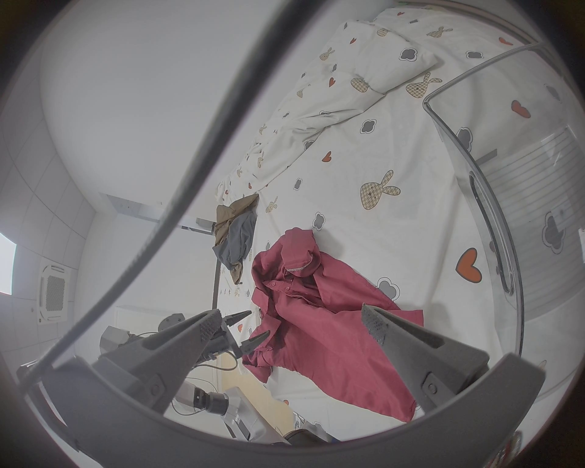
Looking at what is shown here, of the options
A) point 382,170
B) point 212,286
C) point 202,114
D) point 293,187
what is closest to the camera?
point 382,170

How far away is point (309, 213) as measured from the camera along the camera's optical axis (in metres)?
0.436

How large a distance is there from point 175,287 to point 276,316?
322.7 centimetres

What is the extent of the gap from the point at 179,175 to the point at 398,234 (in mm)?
1870

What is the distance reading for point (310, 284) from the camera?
32.9 cm

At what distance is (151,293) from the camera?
2282 mm

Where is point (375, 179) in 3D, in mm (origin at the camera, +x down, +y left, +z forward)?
(-109, -163, 280)

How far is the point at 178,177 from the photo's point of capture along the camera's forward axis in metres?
1.401

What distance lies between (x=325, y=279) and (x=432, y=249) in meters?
0.194

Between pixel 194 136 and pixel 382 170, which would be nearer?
pixel 382 170

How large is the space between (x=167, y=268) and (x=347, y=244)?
356.4 centimetres

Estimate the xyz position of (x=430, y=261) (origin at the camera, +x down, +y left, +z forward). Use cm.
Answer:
(3.7, -19.2, 17.5)

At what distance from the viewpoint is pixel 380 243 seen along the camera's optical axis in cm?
25.1

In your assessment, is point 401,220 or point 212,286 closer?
point 401,220

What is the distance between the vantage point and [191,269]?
290.6 centimetres

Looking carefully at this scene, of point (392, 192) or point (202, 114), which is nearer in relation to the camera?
point (392, 192)

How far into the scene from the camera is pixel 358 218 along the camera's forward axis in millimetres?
299

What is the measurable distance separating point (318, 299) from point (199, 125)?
51.70 inches

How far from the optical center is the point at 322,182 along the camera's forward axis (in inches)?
16.47

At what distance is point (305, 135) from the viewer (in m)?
0.490

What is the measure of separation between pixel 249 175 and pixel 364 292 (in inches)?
37.06

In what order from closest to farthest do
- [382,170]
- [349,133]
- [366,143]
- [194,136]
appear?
[382,170], [366,143], [349,133], [194,136]

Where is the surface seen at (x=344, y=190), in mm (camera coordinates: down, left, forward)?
(-100, -119, 343)
